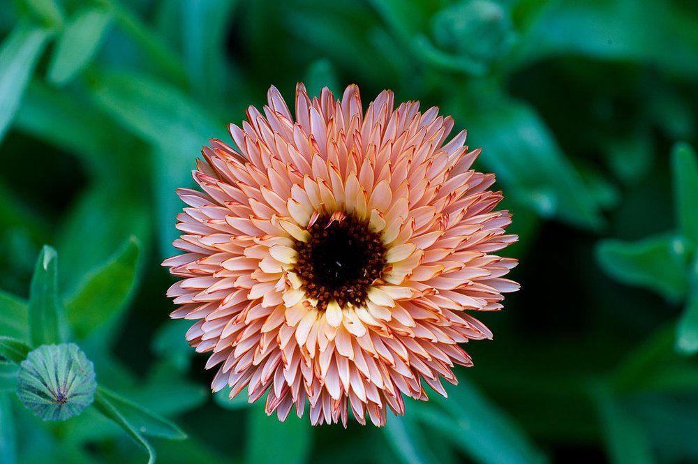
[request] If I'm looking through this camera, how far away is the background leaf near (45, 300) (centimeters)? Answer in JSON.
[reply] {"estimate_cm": 21.8}
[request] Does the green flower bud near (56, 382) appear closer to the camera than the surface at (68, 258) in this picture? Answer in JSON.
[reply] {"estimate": true}
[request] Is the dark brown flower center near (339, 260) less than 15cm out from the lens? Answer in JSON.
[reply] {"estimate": false}
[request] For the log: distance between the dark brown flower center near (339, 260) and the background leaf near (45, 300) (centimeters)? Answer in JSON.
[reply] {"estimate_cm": 5.9}
